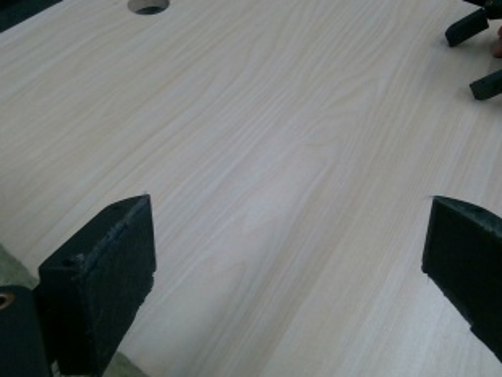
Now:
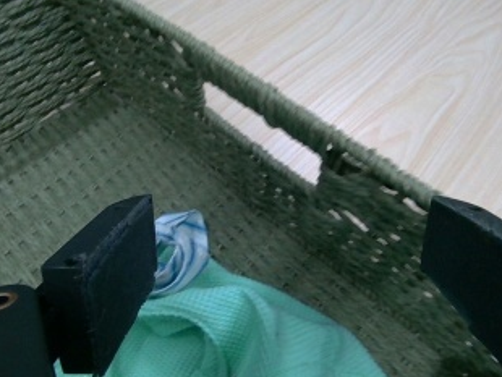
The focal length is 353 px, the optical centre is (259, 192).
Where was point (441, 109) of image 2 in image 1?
[311, 186]
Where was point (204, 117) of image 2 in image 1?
out of view
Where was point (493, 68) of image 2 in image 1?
[365, 133]
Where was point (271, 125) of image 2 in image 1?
hidden
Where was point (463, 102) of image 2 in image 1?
[334, 176]
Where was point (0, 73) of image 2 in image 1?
out of view
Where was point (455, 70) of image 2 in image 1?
[328, 137]
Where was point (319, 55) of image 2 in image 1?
[185, 130]
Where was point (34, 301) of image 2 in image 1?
on the gripper
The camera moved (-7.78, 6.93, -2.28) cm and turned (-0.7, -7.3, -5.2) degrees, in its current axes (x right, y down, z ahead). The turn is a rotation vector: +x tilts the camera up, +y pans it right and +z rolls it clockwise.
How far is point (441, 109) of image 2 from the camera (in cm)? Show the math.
Same point in image 1: (311, 186)
Lens distortion: small
Corrected for the turn = (311, 186) rotated by (0.7, 7.3, 5.2) degrees = (359, 188)
Disparity in x = 359 - 441 = -82 px
Pixels from centre = 359 - 259 = 100 px
Depth = (focal length × move right - pixels from centre × move ahead) / disparity = (353 × (-7.78) - 100 × (-2.28)) / (-82) = (-2746.34 - (-228)) / (-82) = -2518.34 / (-82) = 30.7 cm
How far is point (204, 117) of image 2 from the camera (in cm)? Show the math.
Same point in image 1: out of view, so can't triangulate
Depth ≈ 21.1 cm
